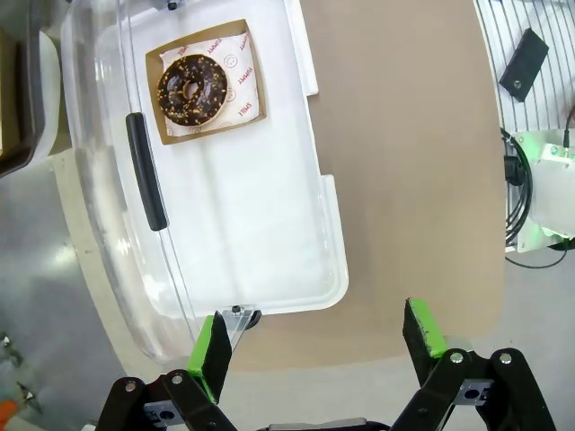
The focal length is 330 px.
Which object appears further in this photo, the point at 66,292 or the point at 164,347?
the point at 66,292

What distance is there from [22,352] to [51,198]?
5.446 ft

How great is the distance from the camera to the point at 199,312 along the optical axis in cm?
48.1

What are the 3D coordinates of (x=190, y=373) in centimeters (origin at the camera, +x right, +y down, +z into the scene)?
(-3.2, 5.1, 9.7)

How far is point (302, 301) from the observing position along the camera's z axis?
0.446 m

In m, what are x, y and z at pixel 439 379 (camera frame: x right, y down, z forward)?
(0.045, 0.047, 0.081)

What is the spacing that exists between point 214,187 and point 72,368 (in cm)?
235.5

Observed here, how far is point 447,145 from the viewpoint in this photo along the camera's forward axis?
386 millimetres

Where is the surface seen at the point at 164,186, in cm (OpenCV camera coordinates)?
(-17.2, -4.6, 43.6)

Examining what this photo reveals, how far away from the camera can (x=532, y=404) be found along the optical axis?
0.201 feet

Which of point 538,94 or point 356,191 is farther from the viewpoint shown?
point 538,94

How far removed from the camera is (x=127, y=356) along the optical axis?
66.75 inches

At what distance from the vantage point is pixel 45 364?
1.920 metres

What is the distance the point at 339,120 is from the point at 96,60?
286 mm

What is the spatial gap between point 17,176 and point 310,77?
200.6 centimetres

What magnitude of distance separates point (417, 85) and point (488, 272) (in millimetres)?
292

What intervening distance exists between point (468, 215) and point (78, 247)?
5.908 ft

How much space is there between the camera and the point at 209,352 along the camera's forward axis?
11.4 centimetres

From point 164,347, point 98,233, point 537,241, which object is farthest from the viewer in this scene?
point 537,241

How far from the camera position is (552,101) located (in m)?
0.456

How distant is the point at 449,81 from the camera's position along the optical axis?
1.190 ft

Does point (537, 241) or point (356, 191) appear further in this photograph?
point (537, 241)

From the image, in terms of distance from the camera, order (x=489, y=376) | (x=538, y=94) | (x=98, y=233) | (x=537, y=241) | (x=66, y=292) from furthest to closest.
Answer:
1. (x=66, y=292)
2. (x=537, y=241)
3. (x=538, y=94)
4. (x=98, y=233)
5. (x=489, y=376)
